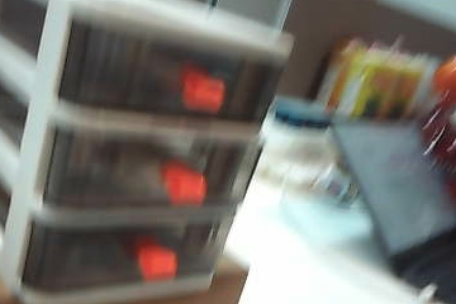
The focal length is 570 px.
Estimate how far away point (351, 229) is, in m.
0.81
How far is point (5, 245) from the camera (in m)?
0.31
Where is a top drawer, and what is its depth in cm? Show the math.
Location: (118, 70)
Opposite edges: (162, 113), (176, 45)
Apparent span = √((176 − 162)² + (113 − 45)²) = 69 px
True span ≈ 3.4 cm
Depth = focal length × true span / apparent span = 570 × 3.4 / 69 = 28.1 cm
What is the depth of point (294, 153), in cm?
97.2
